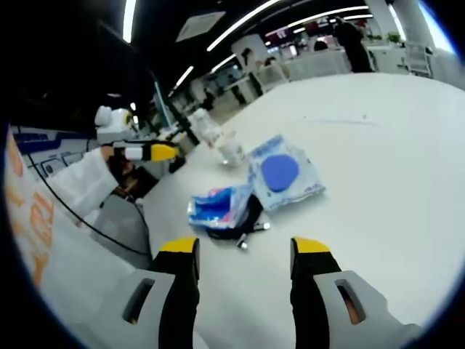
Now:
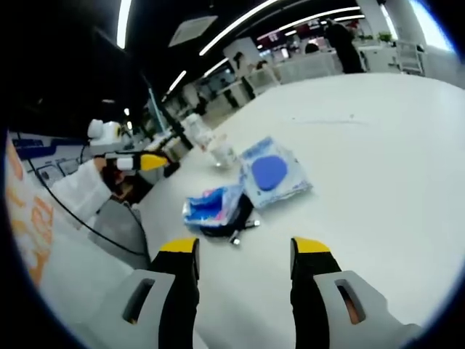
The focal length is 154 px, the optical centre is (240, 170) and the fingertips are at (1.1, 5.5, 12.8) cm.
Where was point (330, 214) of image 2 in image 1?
[344, 219]
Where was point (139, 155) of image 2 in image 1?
[150, 145]
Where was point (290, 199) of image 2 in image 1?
[303, 202]
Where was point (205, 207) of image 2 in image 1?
[212, 207]
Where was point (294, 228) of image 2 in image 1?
[306, 231]
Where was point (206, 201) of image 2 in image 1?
[213, 201]
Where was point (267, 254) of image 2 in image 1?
[276, 260]
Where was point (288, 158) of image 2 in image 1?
[299, 158]
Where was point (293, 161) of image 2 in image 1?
[306, 161]
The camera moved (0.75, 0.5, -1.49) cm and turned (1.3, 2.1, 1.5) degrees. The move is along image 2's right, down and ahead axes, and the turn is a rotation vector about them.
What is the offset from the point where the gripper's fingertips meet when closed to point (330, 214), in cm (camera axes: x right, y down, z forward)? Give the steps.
Same point in image 1: (344, 219)
Lens distortion: too large to triangulate
Estimated depth ~ 19.2 cm
Right of the camera ~ 13.3 cm
Down from the camera ~ 6.4 cm
From the fingertips = (right, down, depth) - fingertips = (13.3, 6.4, 19.2) - (1.1, 5.5, 12.8) = (12.2, 0.9, 6.4) cm
Would the fingertips close on that exact spot? no
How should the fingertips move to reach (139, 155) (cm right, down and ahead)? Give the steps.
Same point in image 1: (150, 145)
Lens distortion: too large to triangulate
Estimated depth ~ 25.2 cm
Right of the camera ~ -19.5 cm
Down from the camera ~ -2.8 cm
From the fingertips = (right, down, depth) - fingertips = (-19.5, -2.8, 25.2) - (1.1, 5.5, 12.8) = (-20.6, -8.3, 12.4) cm
Would the fingertips close on that exact spot? no
